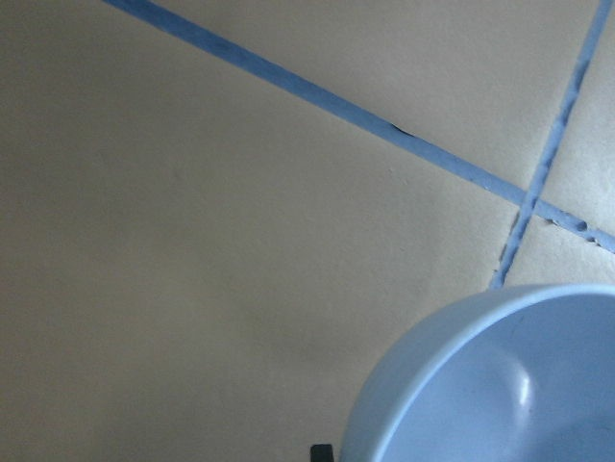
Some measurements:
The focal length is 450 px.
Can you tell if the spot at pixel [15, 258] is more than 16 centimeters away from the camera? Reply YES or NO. YES
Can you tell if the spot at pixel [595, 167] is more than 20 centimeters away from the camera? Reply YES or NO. YES
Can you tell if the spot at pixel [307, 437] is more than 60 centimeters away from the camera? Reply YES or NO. NO
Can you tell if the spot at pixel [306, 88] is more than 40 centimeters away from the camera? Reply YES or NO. NO
